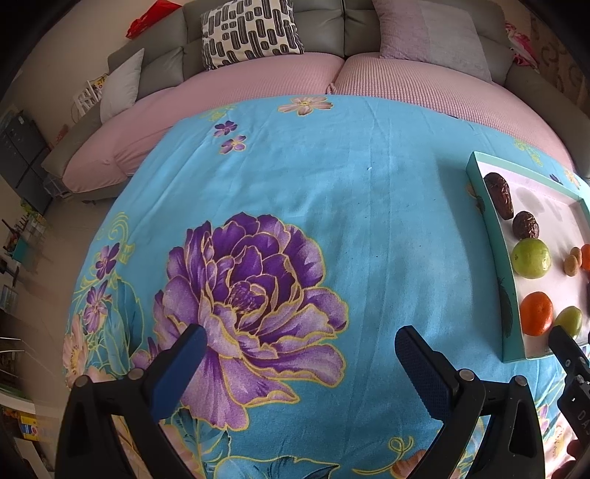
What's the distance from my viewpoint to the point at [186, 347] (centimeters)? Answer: 8.4 cm
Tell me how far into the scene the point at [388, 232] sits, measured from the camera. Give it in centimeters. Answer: 18.6 cm
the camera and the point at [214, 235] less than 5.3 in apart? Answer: nope
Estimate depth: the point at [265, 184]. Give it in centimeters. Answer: 23.3 cm
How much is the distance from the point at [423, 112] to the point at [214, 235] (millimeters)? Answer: 361 mm
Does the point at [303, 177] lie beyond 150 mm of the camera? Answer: yep
